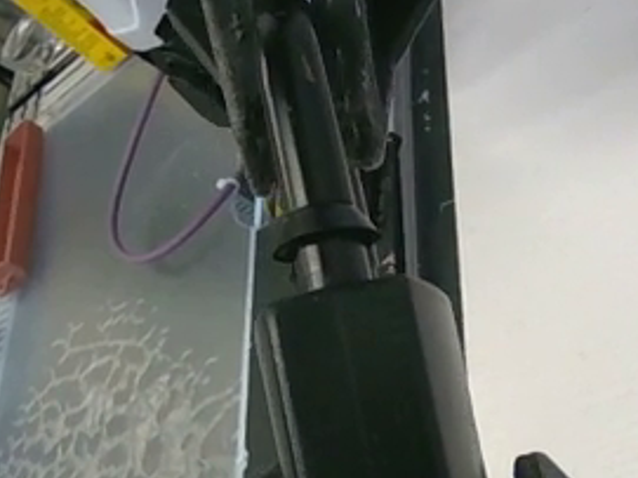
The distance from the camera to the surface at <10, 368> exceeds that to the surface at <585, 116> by 36 centimeters.
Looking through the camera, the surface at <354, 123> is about 14 centimeters away.
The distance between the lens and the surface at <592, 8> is 52 centimeters.
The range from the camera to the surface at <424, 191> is 56 centimeters.
